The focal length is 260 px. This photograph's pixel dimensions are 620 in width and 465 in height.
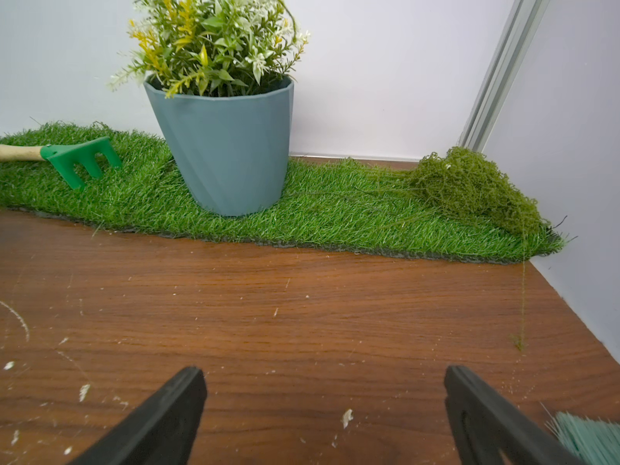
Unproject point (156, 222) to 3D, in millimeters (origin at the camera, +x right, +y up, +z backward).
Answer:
(-166, 10, -285)

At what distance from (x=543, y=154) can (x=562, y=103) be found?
2.11 inches

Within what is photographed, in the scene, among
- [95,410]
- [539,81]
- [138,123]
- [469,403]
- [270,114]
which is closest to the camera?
[469,403]

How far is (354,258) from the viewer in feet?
0.916

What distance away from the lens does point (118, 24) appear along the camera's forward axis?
1.188 ft

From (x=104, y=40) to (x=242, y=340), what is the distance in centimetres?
44.1

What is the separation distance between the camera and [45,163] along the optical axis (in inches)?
13.42

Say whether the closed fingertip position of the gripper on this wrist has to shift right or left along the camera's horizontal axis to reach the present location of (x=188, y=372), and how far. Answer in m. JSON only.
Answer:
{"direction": "left", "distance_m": 0.043}

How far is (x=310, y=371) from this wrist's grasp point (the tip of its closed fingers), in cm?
10.2

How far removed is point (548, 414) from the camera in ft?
0.563

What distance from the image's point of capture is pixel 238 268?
0.857 ft

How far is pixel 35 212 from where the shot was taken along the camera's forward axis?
0.314 metres

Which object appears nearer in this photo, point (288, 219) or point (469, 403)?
point (469, 403)

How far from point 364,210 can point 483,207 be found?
5.27 inches

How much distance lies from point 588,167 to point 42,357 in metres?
0.499

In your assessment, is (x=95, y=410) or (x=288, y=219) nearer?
(x=95, y=410)

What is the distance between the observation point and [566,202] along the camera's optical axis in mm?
274

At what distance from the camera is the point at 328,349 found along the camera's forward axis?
0.660 ft

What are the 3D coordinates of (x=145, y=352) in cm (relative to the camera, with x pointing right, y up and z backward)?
(-12.1, -8.3, -19.3)

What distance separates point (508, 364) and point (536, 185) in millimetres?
227

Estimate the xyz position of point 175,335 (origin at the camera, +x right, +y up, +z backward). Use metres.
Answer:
(-0.105, -0.075, -0.204)

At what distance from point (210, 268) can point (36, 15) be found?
0.422 metres

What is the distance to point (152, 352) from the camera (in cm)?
19.3

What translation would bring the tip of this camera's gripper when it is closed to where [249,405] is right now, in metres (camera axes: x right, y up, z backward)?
(-0.042, -0.054, -0.075)

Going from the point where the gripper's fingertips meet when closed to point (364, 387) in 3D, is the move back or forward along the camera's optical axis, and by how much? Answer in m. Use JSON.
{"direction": "forward", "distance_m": 0.086}

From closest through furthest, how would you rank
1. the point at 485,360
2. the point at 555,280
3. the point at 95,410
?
1. the point at 95,410
2. the point at 485,360
3. the point at 555,280

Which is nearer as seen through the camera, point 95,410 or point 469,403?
point 469,403
